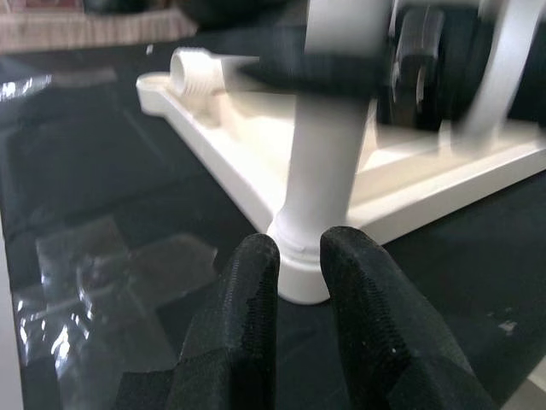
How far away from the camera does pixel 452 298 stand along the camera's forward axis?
224mm

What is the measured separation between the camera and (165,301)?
0.682 feet

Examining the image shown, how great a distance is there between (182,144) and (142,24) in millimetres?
800

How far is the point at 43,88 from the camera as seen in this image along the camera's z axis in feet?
1.494

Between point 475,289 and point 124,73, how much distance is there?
1.738 ft

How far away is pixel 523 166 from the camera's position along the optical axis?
1.067ft

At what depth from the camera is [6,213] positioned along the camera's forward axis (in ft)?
0.845

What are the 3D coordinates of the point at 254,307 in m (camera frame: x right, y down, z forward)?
(-0.005, 0.020, 0.067)

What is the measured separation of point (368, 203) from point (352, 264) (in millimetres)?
170

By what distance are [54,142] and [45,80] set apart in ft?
0.627

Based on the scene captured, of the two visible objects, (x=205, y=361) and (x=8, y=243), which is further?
(x=8, y=243)

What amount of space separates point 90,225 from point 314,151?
0.612 ft

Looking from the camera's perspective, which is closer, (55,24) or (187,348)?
(187,348)

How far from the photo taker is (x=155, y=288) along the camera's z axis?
216mm

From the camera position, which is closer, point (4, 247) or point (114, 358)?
point (114, 358)

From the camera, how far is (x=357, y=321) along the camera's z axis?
0.071m

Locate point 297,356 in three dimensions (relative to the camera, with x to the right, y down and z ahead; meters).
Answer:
(0.010, 0.085, 0.190)

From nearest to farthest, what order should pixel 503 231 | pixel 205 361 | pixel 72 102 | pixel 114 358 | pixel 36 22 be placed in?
pixel 205 361 → pixel 114 358 → pixel 503 231 → pixel 72 102 → pixel 36 22

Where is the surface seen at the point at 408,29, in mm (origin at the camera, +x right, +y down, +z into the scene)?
(46, -62, 126)

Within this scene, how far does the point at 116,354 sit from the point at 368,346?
0.530ft

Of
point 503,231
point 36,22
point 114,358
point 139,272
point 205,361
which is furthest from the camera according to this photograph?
point 36,22

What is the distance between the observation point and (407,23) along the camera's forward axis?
0.414 ft

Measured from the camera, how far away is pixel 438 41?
0.121 metres
